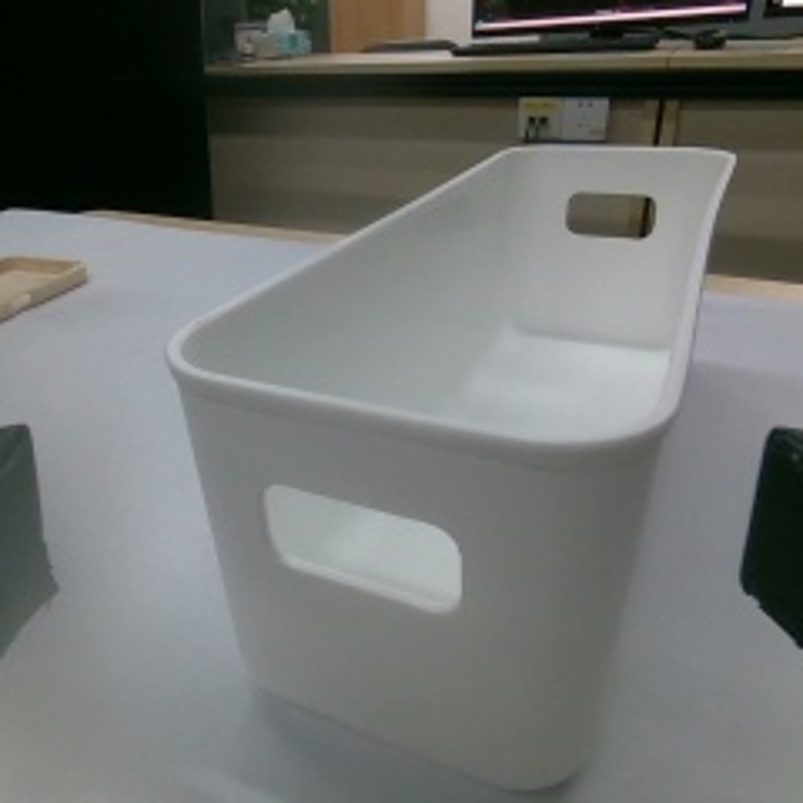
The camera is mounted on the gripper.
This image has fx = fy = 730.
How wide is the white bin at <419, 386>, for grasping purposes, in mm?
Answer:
90 millimetres
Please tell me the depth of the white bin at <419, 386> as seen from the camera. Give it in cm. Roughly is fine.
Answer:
29 centimetres
